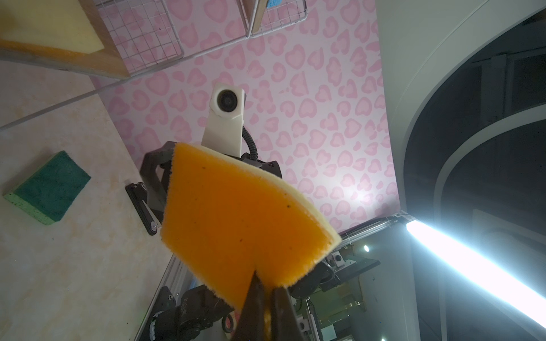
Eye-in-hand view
### Give your best guess for how wide the central yellow sponge at (241, 224) is.
Options: 6.0cm | 9.1cm
9.1cm

### What's the depth to the central yellow sponge at (241, 224)?
Options: 9.2cm | 4.2cm
9.2cm

### Let me know the depth of the green sponge at (44, 195).
Options: 53.9cm | 31.3cm
31.3cm

